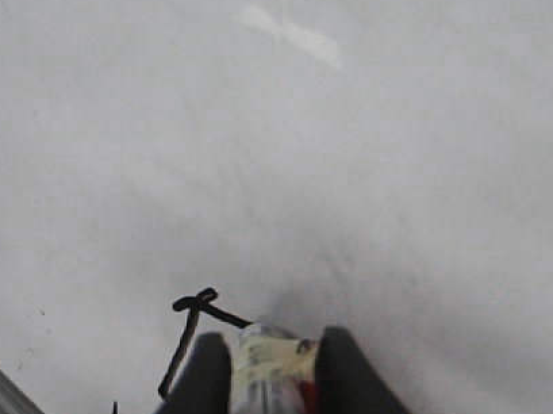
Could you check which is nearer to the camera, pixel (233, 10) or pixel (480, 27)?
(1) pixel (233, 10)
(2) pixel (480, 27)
(2)
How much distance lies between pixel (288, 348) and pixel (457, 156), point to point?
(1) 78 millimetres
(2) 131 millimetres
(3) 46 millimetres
(1)
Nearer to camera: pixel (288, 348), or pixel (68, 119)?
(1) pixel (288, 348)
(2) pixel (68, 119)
(1)
